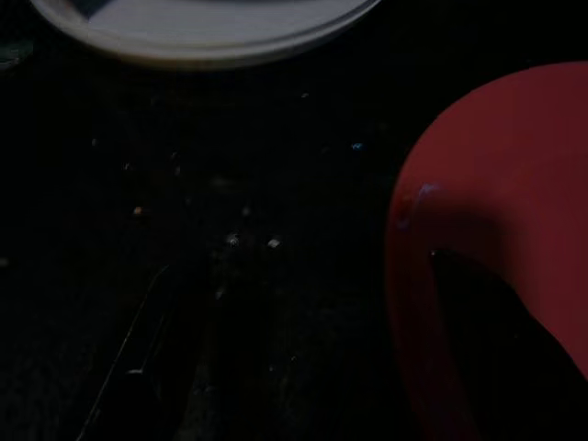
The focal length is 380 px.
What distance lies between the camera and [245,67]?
20.1 cm

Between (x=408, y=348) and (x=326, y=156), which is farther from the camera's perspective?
(x=326, y=156)

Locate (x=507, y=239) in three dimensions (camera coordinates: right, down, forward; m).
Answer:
(0.084, 0.009, 0.147)

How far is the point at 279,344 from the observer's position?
0.13 m

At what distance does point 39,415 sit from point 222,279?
68 millimetres

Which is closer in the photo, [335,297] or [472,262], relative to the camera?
[472,262]

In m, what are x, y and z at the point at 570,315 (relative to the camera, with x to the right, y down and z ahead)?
(0.098, 0.035, 0.132)

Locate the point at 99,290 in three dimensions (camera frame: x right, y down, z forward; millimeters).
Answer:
(-71, 27, 135)

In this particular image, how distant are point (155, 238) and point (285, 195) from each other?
0.180 ft

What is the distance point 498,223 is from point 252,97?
0.13 m

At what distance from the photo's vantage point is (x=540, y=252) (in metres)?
0.15

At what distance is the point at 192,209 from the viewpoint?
0.512 feet

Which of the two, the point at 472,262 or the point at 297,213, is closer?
the point at 472,262

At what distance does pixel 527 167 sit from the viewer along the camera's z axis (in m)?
0.17

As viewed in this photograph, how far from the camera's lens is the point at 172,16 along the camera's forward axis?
0.20 m

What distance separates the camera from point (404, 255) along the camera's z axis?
12.1 cm

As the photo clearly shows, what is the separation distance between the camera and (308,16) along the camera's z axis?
0.653ft

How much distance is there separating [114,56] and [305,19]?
0.344 feet

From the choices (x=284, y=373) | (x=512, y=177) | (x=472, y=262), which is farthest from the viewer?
(x=512, y=177)

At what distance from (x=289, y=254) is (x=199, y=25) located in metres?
0.13

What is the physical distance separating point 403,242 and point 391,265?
0.01 metres

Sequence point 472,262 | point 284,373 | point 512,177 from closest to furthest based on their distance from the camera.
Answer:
1. point 472,262
2. point 284,373
3. point 512,177

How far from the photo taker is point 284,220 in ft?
0.50
